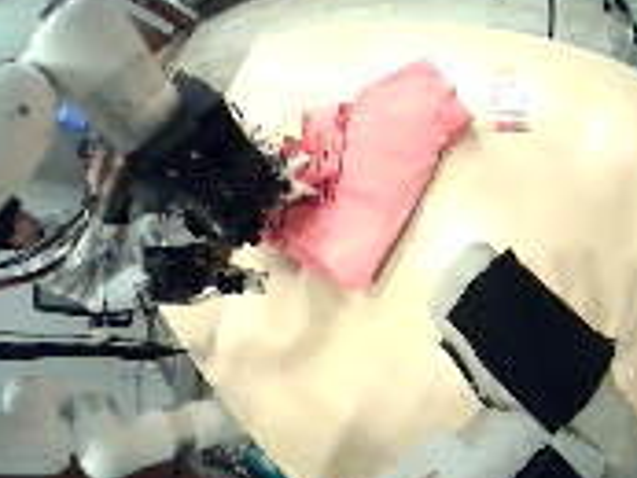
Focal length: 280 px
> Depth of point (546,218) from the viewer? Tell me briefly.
Depth: 23.9 cm.
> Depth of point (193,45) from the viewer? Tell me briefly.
Depth: 323.9 cm.
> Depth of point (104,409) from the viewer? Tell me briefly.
Depth: 32.4 cm.
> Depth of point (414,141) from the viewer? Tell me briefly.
Depth: 32.7 cm.
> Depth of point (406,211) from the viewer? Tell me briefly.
Depth: 31.8 cm.
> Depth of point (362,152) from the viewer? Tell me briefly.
Depth: 36.8 cm.
